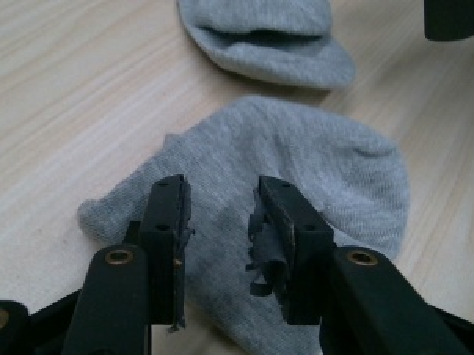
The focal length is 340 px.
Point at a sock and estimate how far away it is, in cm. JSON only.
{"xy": [266, 40], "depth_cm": 15.5}
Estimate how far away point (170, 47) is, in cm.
16.8
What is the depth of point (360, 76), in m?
0.170
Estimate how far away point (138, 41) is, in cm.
16.8
